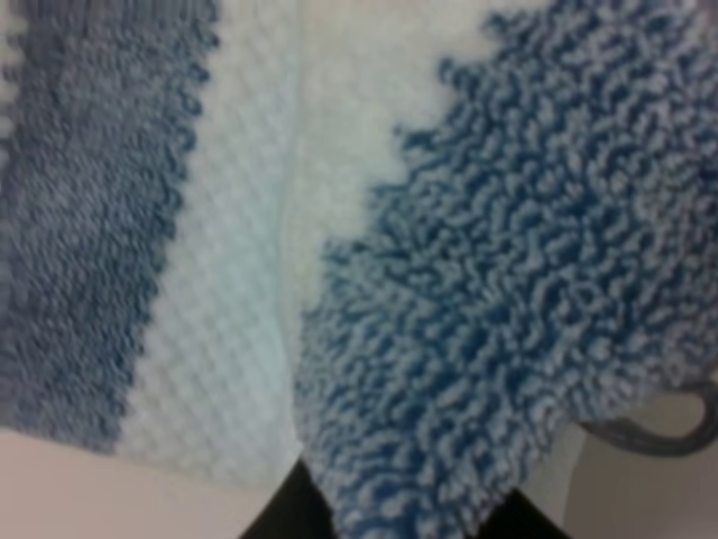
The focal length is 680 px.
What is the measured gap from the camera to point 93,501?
0.230 m

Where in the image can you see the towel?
[224,281]

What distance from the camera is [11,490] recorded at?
229 mm

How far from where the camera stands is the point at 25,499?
0.230m

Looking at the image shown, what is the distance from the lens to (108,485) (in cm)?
22.8

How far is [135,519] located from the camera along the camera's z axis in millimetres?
230

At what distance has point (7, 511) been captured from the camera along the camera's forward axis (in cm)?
23.1

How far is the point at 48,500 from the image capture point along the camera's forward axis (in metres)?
0.230
